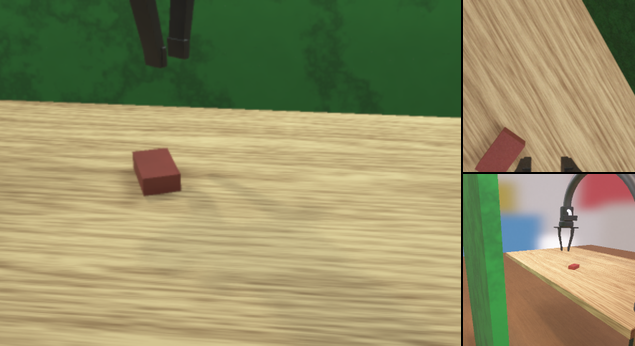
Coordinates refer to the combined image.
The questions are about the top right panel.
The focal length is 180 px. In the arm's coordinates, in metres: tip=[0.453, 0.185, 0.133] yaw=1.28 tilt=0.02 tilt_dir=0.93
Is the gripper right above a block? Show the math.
Block: pixel (501, 152)
Spot straight below the gripper: (539, 132)
Gap right in the picture ≈ -0.052 m
Gap up in the picture ≈ -0.021 m
Picture right, in the arm's axes = (cos(yaw), sin(yaw)) = (cos(1.28), sin(1.28)) = (0.287, 0.958)
Picture up, in the arm's axes = (-sin(yaw), cos(yaw)) = (-0.958, 0.287)
Move = gap right · picture right + gap up · picture up = -0.052 · (0.287, 0.958) + (-0.021) · (-0.958, 0.287) = (0.005, -0.056) m
Goal = tip + move = (0.453, 0.185) + (0.005, -0.056) = (0.458, 0.129) m
Length of the move = √(0.005² + (-0.056)²) = 0.056 m
Lined up (within 0.02 m)? 0.056 ≥ 0.02, so no
